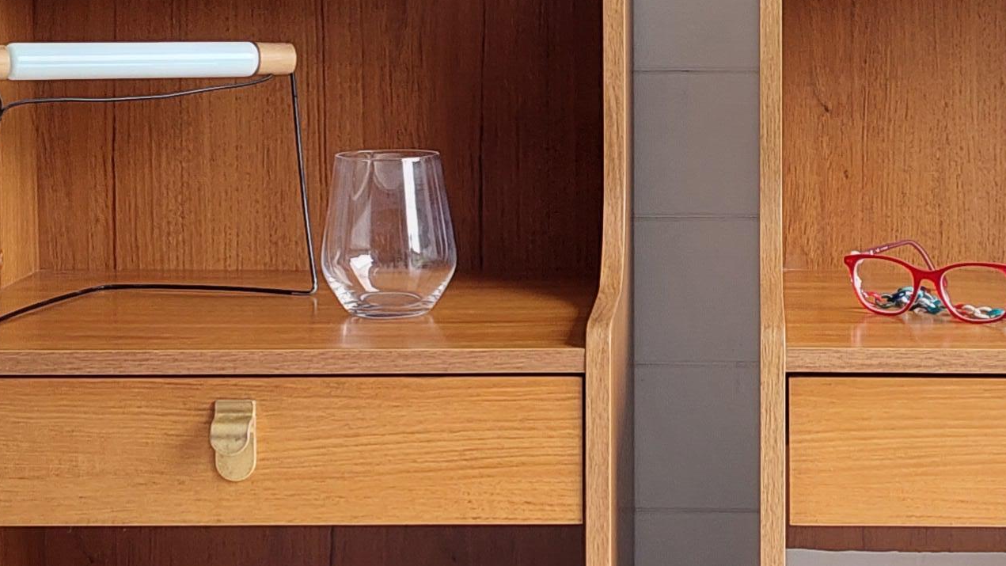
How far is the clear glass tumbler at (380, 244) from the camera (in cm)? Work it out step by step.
Opposite edges: (388, 150), (388, 317)
Real size ≈ 15.0 cm
Apparent size = 317 - 150 = 167 px
Focal length ≈ 2010 px
Depth = focal length * real size / apparent size = 2010 * 15.0 / 167 = 180.5 cm
